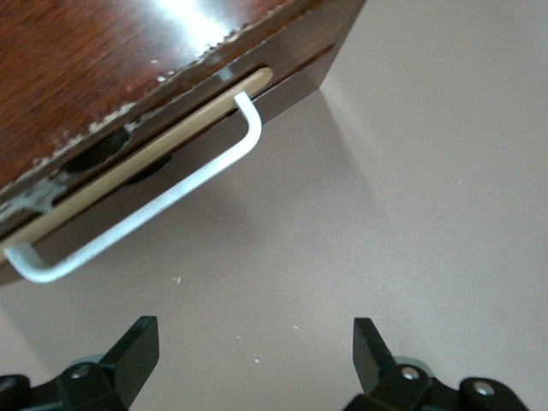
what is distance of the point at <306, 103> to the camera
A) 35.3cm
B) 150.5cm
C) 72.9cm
A) 35.3cm
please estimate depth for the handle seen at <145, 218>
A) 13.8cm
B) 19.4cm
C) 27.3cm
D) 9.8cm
B) 19.4cm
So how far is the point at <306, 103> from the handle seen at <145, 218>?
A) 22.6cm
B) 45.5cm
A) 22.6cm
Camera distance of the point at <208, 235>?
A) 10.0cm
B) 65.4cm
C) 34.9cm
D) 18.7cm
C) 34.9cm
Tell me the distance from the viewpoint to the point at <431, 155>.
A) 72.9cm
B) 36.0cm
B) 36.0cm
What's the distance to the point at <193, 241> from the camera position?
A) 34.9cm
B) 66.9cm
A) 34.9cm
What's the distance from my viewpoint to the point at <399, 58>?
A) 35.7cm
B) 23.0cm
A) 35.7cm
